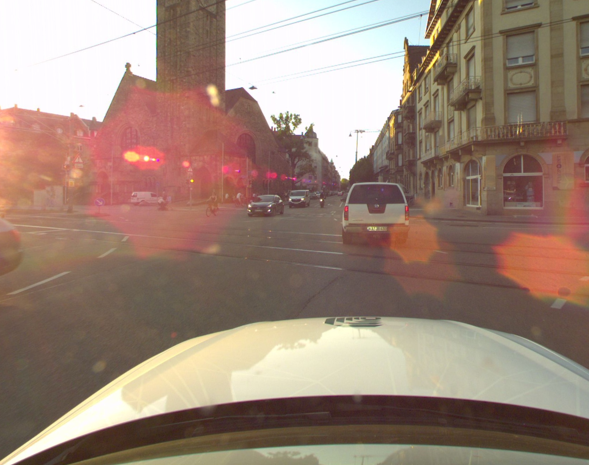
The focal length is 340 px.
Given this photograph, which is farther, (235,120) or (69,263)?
(235,120)

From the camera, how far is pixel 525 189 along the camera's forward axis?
19.1m

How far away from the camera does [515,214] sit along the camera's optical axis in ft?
63.4

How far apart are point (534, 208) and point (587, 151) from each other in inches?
167

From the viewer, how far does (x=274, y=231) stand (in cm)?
1399

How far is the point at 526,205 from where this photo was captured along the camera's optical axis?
19199 mm

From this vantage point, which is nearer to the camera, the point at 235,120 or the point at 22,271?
the point at 22,271

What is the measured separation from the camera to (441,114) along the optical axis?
29.9 m

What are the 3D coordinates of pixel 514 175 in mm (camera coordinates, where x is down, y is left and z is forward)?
(-3404, -13674, 19262)

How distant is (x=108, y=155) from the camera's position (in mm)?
60609

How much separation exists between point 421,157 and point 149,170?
40698 mm

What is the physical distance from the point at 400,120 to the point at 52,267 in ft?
175

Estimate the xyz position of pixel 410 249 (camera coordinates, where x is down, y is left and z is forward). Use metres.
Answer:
(0.44, -3.04, 8.66)

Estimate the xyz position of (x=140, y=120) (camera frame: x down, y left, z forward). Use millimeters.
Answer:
(-17210, 23197, 55354)

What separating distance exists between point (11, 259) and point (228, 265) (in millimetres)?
3380

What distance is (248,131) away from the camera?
6291cm

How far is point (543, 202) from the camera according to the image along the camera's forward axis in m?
18.6

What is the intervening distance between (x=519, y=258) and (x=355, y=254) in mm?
3736

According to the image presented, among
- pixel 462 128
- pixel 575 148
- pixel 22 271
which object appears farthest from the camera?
pixel 462 128

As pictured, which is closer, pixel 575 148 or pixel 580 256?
pixel 580 256

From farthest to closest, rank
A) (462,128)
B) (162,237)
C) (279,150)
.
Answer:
(279,150), (462,128), (162,237)

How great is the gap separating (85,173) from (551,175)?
225 feet

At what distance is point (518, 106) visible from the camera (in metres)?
18.6
